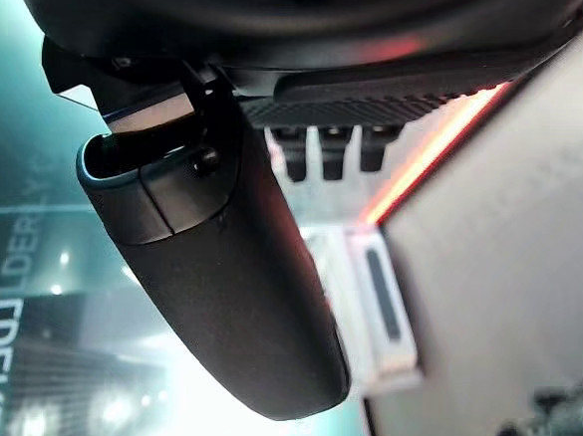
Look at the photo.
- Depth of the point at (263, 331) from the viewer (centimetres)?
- About 8.9 cm
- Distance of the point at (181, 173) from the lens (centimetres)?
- About 6.6 cm
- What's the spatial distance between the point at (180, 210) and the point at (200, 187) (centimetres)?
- About 0.7 cm
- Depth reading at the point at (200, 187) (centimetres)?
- About 6.8 cm
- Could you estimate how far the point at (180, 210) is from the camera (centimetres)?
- About 6.9 cm
